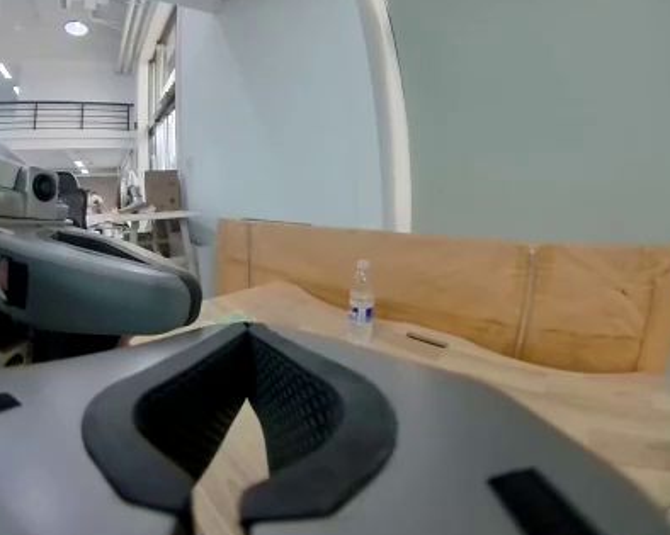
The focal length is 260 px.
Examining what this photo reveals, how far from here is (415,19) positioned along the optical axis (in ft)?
2.350

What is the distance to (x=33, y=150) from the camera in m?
2.748

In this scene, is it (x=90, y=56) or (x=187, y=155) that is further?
(x=90, y=56)

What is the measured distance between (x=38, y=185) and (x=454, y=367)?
763 millimetres

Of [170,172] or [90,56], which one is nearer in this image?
[170,172]

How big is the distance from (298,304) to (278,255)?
35.2cm

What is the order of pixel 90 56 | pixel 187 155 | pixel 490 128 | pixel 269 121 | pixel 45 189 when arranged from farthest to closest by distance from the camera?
pixel 90 56, pixel 187 155, pixel 269 121, pixel 490 128, pixel 45 189

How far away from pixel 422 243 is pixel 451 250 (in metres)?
0.086

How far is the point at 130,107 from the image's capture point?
395.7cm

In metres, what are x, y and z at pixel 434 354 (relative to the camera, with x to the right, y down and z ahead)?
(0.255, 0.222, 0.680)

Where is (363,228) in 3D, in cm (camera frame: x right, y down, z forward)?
(10.3, -13.7, 94.2)

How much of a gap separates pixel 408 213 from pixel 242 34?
146.7 centimetres

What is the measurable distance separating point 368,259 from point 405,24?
0.911 m

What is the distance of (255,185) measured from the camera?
1345 millimetres

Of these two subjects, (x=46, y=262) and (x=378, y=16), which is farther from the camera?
(x=378, y=16)

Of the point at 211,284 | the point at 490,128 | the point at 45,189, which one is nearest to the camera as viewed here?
the point at 45,189

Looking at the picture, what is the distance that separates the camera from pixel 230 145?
145.1cm

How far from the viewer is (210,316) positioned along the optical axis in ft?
2.690

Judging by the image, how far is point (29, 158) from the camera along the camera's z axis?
2.832 metres

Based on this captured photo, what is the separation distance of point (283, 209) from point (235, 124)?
0.716 meters

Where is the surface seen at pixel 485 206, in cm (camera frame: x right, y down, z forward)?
(50.0, -17.6, 82.3)

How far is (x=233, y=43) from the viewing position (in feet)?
3.860

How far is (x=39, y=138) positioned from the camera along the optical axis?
2725 mm
